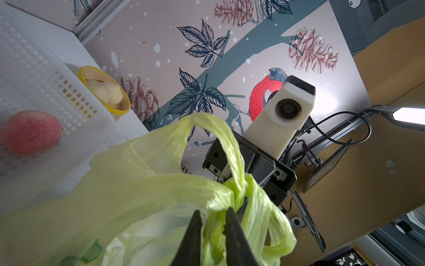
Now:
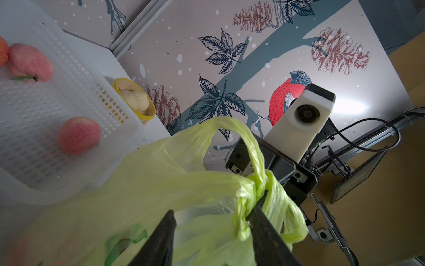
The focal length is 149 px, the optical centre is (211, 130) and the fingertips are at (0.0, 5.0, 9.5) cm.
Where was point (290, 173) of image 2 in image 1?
[271, 173]
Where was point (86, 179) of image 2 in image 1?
[41, 186]
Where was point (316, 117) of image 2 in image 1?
[298, 112]
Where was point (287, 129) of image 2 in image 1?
[267, 125]
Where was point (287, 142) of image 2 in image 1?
[267, 139]
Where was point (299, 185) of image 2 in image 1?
[279, 183]
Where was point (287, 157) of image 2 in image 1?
[267, 155]
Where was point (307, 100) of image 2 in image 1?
[288, 94]
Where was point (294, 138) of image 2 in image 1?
[274, 135]
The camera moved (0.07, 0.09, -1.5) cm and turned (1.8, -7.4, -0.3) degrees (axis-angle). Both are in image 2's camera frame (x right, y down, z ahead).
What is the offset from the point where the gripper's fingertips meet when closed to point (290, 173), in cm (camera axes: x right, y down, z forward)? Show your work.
In image 1: (271, 173)
Lens distortion: small, but non-square pixels can throw off triangulation
Depth ~ 16.2 cm
Right of the camera ~ 8.6 cm
Down from the camera ~ 4.4 cm
Offset = (right, down, depth) - fingertips = (8.6, 4.4, 16.2) - (0.0, 5.0, 9.5) = (8.6, -0.6, 6.7) cm
Is that point where the fingertips would close? no
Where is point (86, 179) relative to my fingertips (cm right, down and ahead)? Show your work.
In image 1: (41, 186)
Lens distortion: small
With the camera's turn undone = (41, 186) rotated by (-1.8, 7.4, 0.3) degrees = (78, 183)
Parallax in x = 78 - 86 = -8 px, too small to triangulate
Depth ~ 21.3 cm
Right of the camera ~ -17.8 cm
Down from the camera ~ 6.7 cm
Offset = (right, down, depth) - fingertips = (-17.8, 6.7, 21.3) - (0.0, 5.0, 9.5) = (-17.8, 1.7, 11.8) cm
Is that point where the fingertips would close? no
